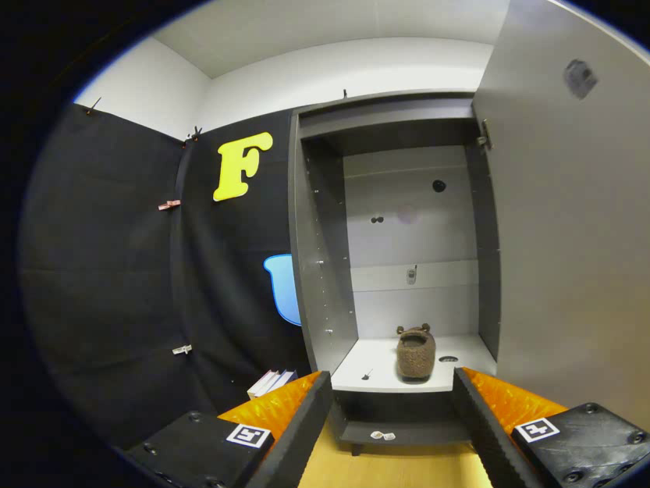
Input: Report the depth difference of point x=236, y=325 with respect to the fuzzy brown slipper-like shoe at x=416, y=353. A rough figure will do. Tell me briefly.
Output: By about 19 in.
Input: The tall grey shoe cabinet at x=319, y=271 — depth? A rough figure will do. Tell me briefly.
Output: Approximately 19 in.
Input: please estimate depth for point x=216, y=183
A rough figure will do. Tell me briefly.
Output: About 37 in from the camera.
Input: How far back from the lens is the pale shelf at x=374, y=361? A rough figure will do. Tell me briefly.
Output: Maybe 19 in.
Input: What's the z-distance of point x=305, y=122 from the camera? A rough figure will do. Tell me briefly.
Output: Depth: 18 in.
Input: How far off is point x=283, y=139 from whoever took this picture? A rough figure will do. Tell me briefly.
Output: 35 in, roughly.
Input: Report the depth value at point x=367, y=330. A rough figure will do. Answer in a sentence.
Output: The camera is 26 in from point x=367, y=330.
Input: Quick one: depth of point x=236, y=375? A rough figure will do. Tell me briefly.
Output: Looks like 35 in.
